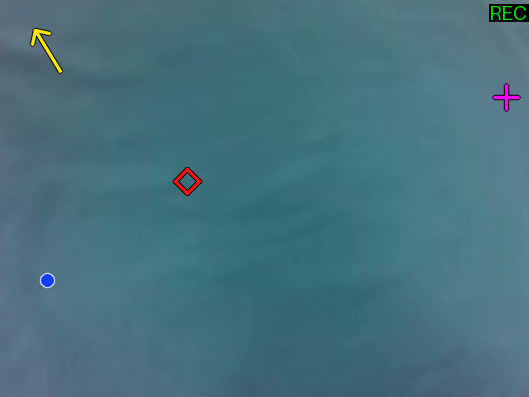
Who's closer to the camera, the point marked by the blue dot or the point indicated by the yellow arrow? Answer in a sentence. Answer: Measured from the camera, the closer of the point marked by the blue dot and the point indicated by the yellow arrow is the point marked by the blue dot.
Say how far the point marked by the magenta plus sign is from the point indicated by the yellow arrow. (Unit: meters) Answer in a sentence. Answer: The estimated distance from the point indicated by the yellow arrow to the point marked by the magenta plus sign is 0.293 m.
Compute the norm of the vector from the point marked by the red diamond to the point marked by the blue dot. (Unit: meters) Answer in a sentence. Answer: A straight line from the point marked by the red diamond to the point marked by the blue dot would be 0.071 m long.
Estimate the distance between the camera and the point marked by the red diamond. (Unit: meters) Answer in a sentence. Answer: The camera is separated from the point marked by the red diamond by 0.264 m.
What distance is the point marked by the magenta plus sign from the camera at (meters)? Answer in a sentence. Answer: The z-distance from the camera to the point marked by the magenta plus sign is 0.397 m.
